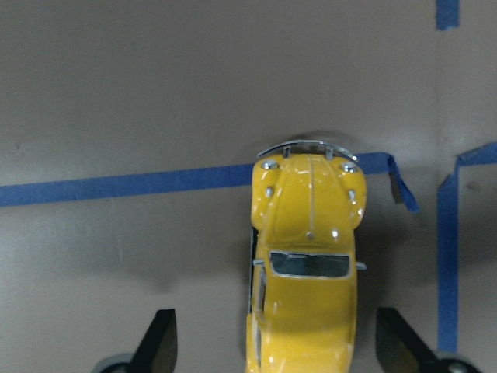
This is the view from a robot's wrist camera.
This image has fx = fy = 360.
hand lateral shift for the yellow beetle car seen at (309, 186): 1 cm right
